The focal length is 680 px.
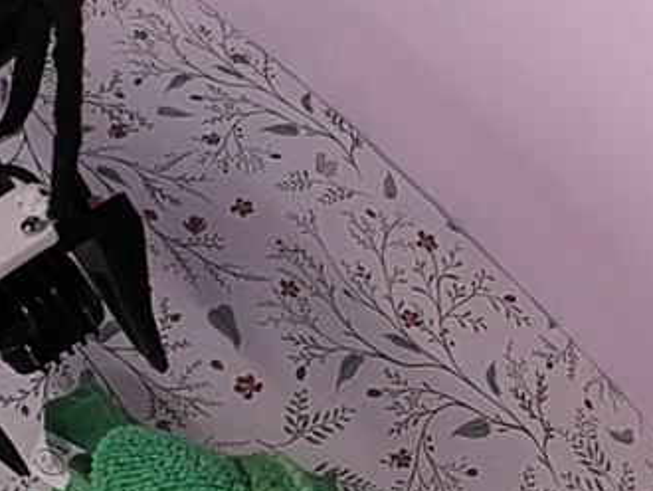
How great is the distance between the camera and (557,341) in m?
0.505

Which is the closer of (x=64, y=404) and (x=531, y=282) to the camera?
(x=64, y=404)

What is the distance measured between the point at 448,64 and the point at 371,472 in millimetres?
292

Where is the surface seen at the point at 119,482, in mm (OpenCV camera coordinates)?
(-28, 33, 86)

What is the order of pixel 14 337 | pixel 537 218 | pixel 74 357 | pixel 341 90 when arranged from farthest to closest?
pixel 341 90 > pixel 537 218 > pixel 74 357 > pixel 14 337

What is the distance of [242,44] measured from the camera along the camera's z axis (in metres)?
0.607

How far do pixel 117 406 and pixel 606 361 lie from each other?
0.366 metres

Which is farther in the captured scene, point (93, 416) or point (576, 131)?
point (576, 131)

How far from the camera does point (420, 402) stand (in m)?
0.439

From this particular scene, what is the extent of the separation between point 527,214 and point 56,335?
38.6cm

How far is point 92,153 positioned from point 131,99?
6.9 centimetres

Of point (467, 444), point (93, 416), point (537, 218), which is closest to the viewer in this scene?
point (93, 416)

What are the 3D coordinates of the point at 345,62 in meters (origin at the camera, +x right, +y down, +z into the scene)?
(0.017, -0.153, 0.551)

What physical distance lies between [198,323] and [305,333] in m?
0.071

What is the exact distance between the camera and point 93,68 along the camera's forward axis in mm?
537

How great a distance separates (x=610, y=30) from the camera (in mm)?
382

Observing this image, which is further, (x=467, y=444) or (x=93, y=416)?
(x=467, y=444)

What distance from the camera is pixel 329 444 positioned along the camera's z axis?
403mm

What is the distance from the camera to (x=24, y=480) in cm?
33.3

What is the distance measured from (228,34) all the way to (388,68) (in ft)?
0.576

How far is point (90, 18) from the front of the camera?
22.61 inches

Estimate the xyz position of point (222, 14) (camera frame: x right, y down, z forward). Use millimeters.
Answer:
(-98, -225, 626)

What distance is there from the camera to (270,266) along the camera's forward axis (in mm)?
469
